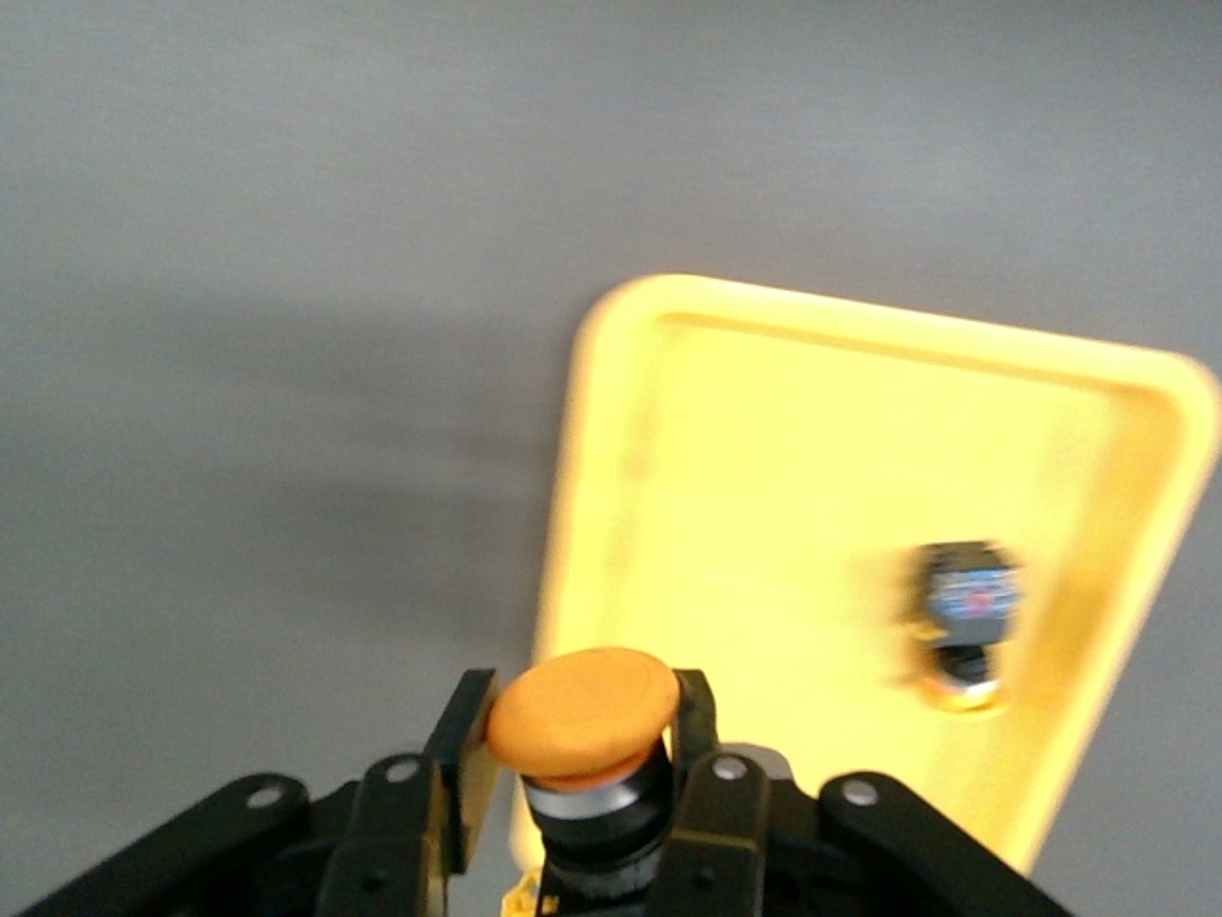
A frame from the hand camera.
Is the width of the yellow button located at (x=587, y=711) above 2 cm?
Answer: Yes.
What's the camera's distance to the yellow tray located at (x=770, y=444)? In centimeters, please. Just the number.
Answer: 33.7
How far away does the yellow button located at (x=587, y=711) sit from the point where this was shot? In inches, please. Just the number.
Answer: 5.6
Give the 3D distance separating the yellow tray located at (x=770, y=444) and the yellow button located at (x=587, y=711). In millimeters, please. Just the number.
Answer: 216
